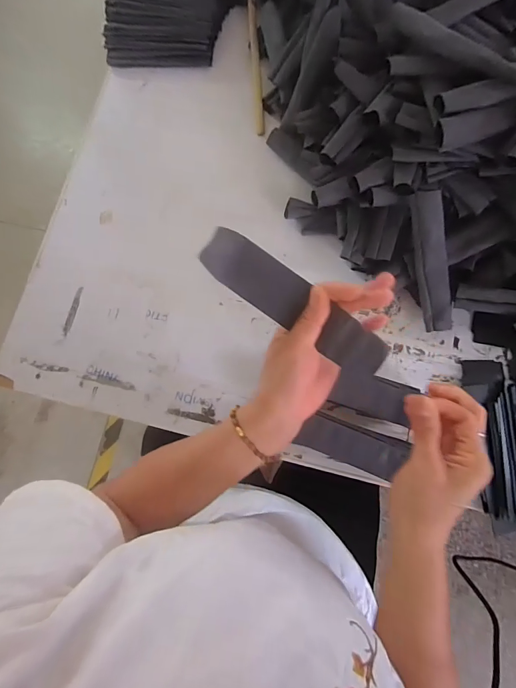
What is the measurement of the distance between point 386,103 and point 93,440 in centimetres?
130.3

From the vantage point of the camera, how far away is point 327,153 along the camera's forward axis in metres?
0.531

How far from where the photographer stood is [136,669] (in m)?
0.214

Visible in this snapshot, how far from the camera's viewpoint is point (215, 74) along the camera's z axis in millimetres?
694

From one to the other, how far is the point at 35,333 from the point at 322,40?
621mm

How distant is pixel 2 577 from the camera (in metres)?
0.237

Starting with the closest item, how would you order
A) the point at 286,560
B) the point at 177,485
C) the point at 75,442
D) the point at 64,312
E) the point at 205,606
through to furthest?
the point at 205,606, the point at 286,560, the point at 177,485, the point at 64,312, the point at 75,442

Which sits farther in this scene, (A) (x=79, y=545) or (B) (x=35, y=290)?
(B) (x=35, y=290)

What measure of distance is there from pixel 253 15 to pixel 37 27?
79.66 inches

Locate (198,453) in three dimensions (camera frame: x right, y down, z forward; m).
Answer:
(-0.058, 0.107, 0.377)

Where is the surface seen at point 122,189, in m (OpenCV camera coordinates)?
(-0.224, -0.256, 0.640)

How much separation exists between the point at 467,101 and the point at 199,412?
520mm

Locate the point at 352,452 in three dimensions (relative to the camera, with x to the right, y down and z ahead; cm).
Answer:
(12.4, 14.3, 50.9)

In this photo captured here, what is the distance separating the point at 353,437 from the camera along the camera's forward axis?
0.510 m

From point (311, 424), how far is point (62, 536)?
31.5 cm

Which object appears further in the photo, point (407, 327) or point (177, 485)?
point (407, 327)

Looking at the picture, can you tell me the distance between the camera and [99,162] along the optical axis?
25.06 inches

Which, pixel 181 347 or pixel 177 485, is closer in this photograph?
pixel 177 485

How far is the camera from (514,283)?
513mm

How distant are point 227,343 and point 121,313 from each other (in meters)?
0.177

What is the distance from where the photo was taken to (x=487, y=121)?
461 mm

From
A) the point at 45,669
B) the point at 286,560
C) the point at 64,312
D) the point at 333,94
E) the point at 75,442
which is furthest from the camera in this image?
the point at 75,442

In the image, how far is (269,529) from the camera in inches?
14.03
